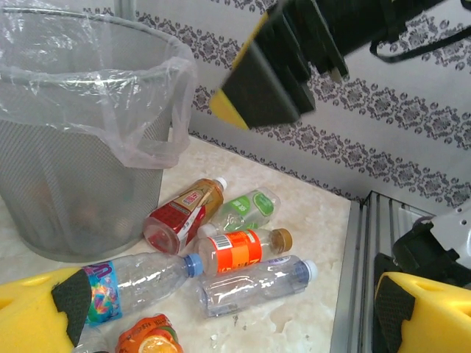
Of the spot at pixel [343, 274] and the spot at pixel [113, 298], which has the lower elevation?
The spot at pixel [343, 274]
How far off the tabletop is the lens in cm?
37.9 centimeters
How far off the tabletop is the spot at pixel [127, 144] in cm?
21.8 centimeters
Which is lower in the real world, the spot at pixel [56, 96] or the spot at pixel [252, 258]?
The spot at pixel [252, 258]
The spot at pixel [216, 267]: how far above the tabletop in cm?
4.6 centimeters
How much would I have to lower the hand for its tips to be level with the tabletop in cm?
29.7 centimeters
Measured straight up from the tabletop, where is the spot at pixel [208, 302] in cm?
3.7 centimeters
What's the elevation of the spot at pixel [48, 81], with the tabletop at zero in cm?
27.7 centimeters
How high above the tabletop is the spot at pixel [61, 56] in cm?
21.9 centimeters
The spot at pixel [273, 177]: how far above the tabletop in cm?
0.0 centimeters
